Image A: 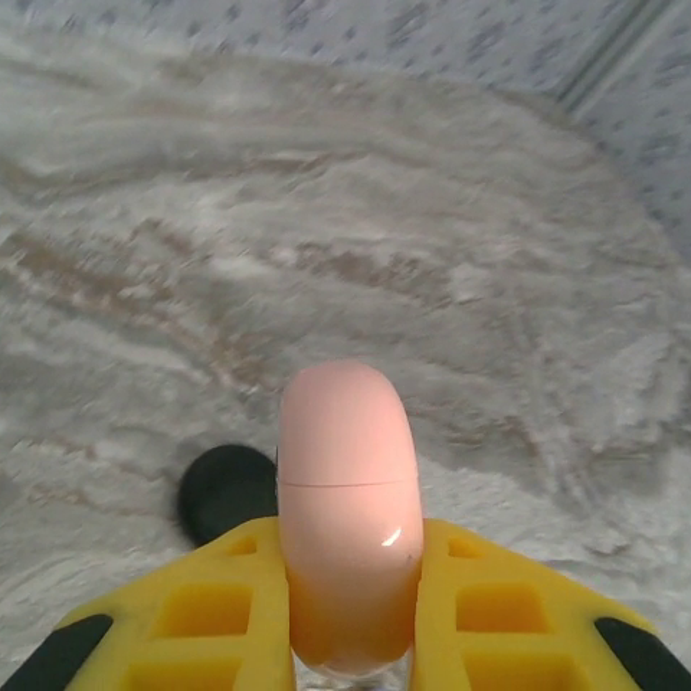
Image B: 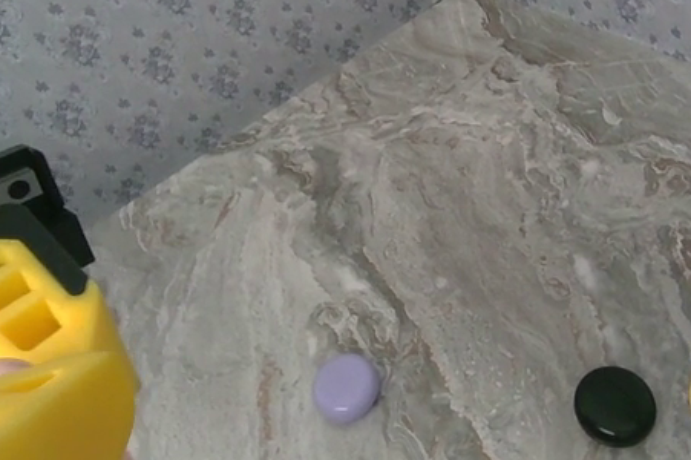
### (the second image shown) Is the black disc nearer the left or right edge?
right

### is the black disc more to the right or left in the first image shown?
left

